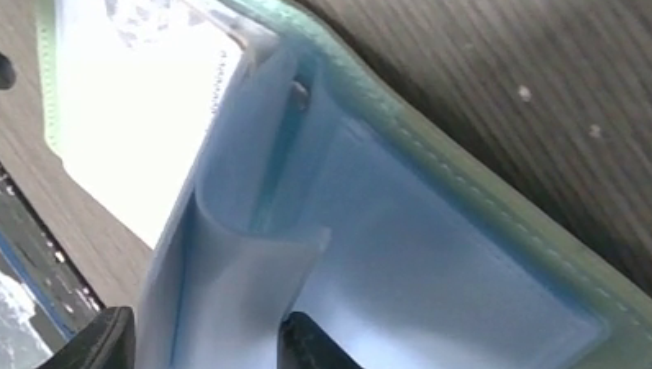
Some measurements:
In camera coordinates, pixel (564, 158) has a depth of 11.5 centimeters.
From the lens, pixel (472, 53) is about 11.6 centimeters away.
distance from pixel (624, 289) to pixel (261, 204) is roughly 6.8 centimeters
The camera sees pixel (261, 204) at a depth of 14.7 centimeters.
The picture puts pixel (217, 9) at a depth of 13.6 centimeters.
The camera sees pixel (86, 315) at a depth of 31.6 centimeters.
